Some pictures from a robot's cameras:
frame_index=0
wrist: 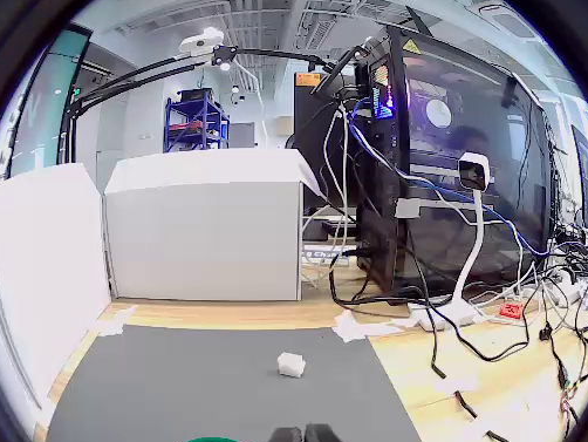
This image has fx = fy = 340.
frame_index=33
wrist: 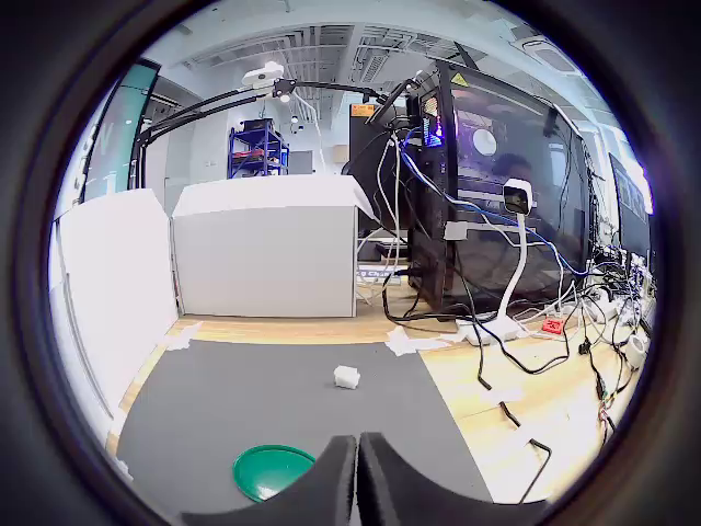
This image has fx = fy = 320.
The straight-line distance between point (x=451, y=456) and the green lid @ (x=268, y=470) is 17 centimetres.
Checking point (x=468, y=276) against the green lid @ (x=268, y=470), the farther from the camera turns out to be point (x=468, y=276).
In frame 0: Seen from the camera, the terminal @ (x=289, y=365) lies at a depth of 34 centimetres.
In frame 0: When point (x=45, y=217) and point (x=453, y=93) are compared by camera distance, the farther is point (x=453, y=93).
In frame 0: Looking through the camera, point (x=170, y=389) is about 29 centimetres away.
